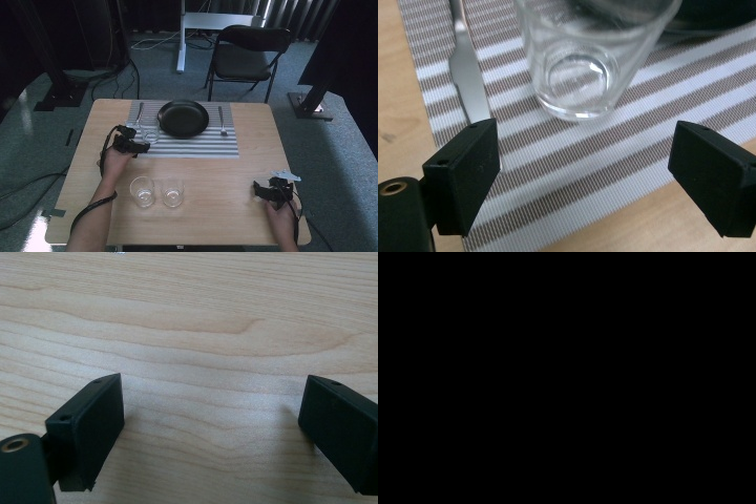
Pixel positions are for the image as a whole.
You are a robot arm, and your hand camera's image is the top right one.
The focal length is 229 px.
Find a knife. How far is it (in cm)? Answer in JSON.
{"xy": [466, 78], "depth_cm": 16.6}
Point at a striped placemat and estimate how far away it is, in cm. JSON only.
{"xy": [635, 158], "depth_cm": 15.1}
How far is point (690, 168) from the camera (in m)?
0.09
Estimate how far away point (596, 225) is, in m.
0.13
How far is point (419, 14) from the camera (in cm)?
19.1
